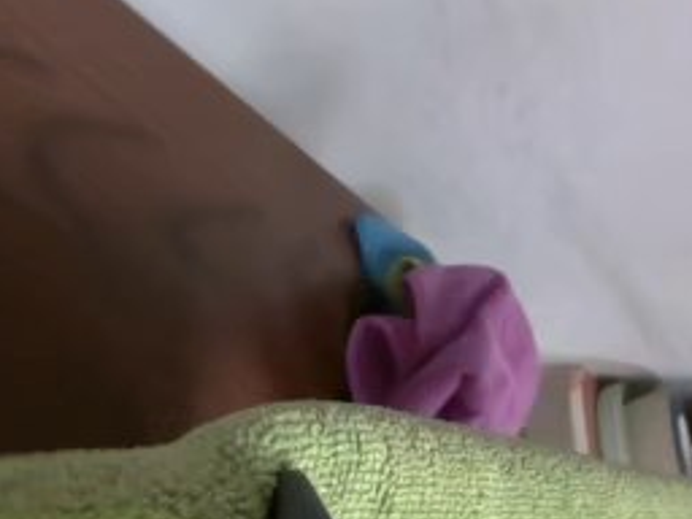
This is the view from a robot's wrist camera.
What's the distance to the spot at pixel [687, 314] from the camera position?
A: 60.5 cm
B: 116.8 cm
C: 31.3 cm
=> B
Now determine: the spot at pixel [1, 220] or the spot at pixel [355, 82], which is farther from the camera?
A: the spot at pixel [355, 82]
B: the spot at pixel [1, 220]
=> A
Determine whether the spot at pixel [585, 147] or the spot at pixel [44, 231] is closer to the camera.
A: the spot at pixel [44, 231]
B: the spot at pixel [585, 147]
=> A
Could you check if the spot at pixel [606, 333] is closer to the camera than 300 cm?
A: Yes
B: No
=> A
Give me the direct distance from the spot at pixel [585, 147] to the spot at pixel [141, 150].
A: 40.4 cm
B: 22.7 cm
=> A
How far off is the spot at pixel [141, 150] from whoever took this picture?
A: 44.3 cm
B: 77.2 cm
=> A
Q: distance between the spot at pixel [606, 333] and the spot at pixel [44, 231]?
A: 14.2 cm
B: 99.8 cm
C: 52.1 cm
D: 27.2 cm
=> B
